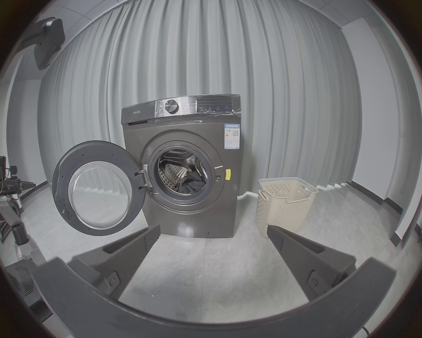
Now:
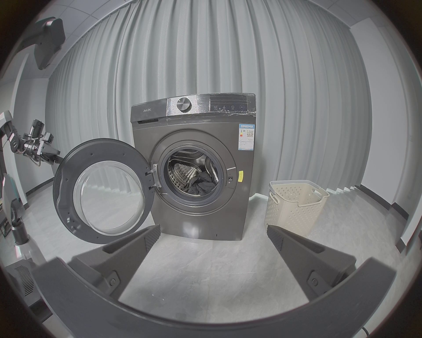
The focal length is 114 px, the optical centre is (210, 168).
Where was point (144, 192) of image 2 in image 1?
[134, 192]
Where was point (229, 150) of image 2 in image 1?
[215, 149]
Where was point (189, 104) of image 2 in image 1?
[176, 106]
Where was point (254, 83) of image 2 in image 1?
[243, 84]
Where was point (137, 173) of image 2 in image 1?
[126, 173]
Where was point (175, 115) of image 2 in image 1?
[163, 116]
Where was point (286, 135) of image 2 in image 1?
[275, 134]
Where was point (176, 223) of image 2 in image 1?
[168, 222]
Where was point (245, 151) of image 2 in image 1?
[231, 150]
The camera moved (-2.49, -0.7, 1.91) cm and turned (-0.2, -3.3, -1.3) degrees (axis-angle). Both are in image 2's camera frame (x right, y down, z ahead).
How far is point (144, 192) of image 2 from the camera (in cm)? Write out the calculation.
In image 1: (134, 192)
Lens distortion: too large to triangulate
Estimated depth ≈ 51.3 cm
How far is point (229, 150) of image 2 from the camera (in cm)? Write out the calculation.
In image 1: (215, 149)
Lens distortion: small
With the camera's turn undone = (215, 149) rotated by (0.2, 3.3, 1.3) degrees = (222, 149)
Disparity in x = 222 − 229 = -7 px, too small to triangulate
Estimated depth ≈ 48.5 cm
